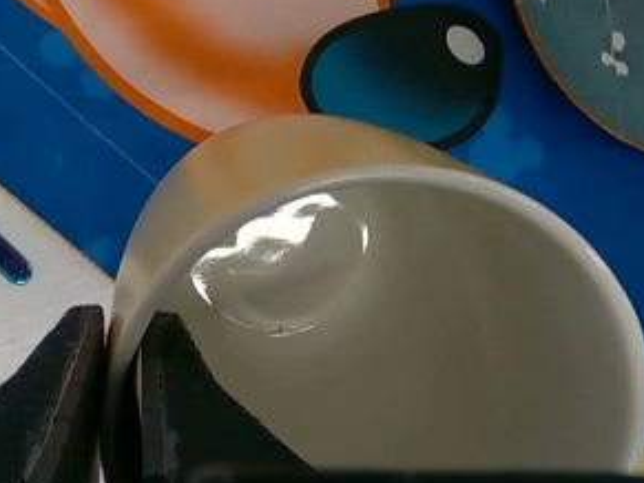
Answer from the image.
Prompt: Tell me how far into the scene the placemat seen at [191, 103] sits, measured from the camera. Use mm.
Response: That's 361 millimetres.

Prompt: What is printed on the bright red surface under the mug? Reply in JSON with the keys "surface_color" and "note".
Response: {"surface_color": "blue", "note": "The printed surface under the mug is blue, not red; part of an orange and dark teal cartoon design shows on it."}

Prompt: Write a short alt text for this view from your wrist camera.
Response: A gripper's dark jaws straddle the rim of a pale mug, seen from above over a colourful cartoon-printed surface.

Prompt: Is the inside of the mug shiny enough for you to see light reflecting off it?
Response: Yes, bright reflections show on the glossy inside of the mug.

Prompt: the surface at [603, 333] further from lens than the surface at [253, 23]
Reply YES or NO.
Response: NO

